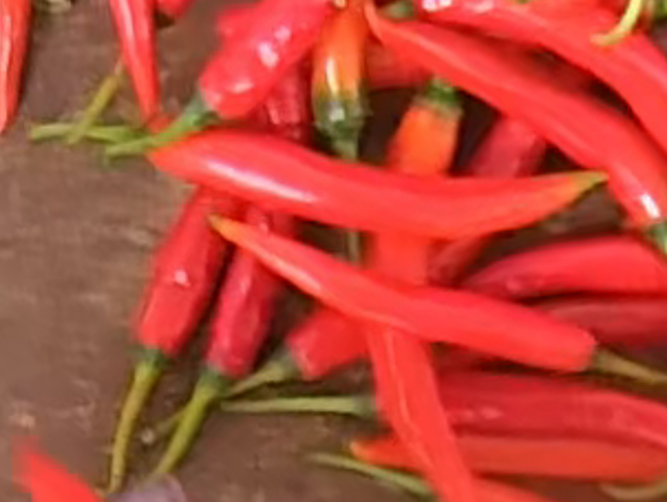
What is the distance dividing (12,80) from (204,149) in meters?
0.069

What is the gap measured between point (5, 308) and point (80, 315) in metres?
0.022

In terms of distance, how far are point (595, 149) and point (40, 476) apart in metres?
0.179

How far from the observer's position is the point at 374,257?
1.287 ft

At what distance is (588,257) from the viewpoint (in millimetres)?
407

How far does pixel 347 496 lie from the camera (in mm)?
418

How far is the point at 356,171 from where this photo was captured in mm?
388

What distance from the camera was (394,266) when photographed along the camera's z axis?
0.391m

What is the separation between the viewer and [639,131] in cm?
39.6

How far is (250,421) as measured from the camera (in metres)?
0.412

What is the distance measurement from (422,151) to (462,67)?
0.080 feet

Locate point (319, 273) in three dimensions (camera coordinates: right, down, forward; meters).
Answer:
(-0.004, 0.006, 0.384)

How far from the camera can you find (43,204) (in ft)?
1.370

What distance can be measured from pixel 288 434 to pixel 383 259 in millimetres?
60

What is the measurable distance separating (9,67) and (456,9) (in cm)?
12.6

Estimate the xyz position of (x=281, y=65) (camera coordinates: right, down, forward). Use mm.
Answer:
(-13, -47, 374)

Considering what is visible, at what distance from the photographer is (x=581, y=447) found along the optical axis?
1.317 feet

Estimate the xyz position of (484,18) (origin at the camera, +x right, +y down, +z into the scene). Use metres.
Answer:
(0.039, -0.060, 0.388)
